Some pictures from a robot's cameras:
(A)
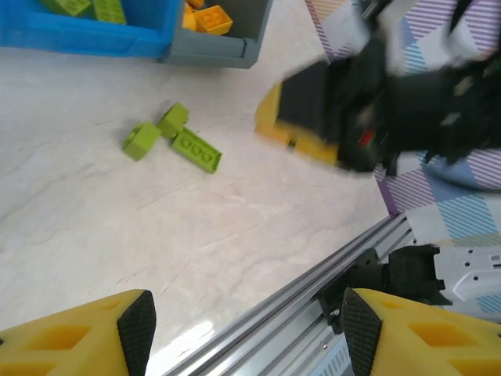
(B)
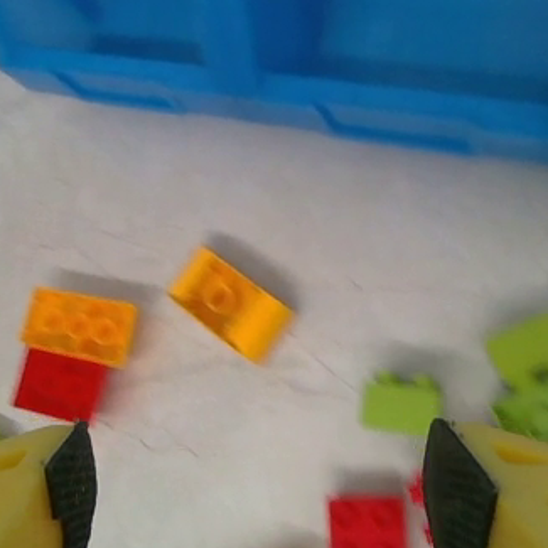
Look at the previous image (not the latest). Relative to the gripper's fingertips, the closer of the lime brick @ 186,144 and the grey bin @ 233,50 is the lime brick.
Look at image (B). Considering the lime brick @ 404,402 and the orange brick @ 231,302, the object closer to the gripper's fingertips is the lime brick.
